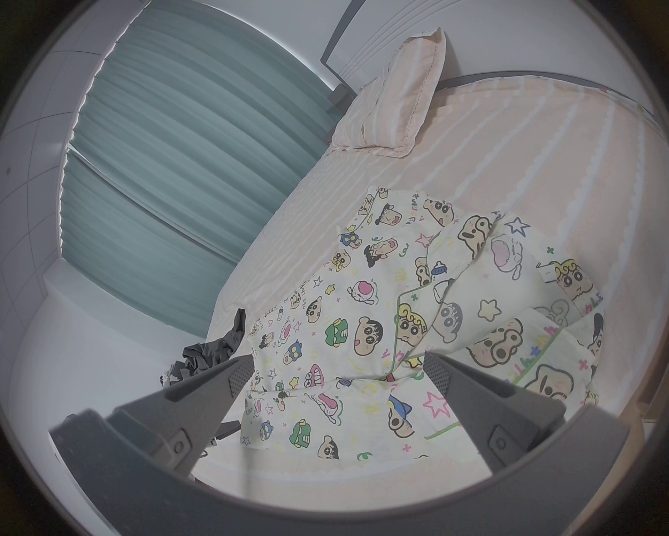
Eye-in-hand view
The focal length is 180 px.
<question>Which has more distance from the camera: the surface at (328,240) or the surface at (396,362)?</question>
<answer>the surface at (328,240)</answer>
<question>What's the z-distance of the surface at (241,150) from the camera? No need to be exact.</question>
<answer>46 in</answer>
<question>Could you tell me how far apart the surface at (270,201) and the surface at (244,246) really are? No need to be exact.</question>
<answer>21 in</answer>
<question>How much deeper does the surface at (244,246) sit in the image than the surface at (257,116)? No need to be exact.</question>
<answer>23 in</answer>
